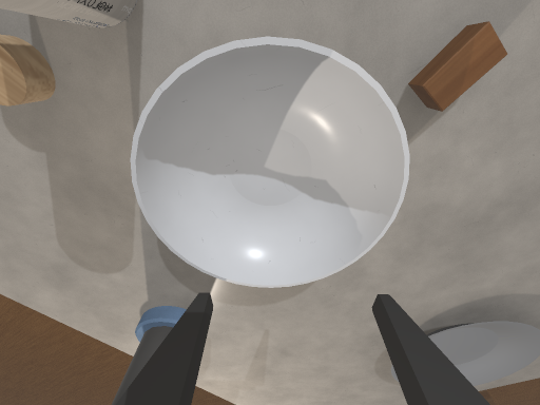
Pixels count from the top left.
Question: How far is the cylinder located at column 23, row 73 from me, looking through this camera?
Answer: 139 millimetres

Question: Determine whether the plate located at column 487, row 348 is positioned farther from the camera than the surface at column 112, row 7. (Y/N)
Answer: Y

Question: Please give distance of the block located at column 459, row 65 from the cylinder located at column 23, row 73.
Answer: 269 millimetres

Question: What's the distance to the block located at column 459, row 65 from the camera position?
Answer: 139 millimetres

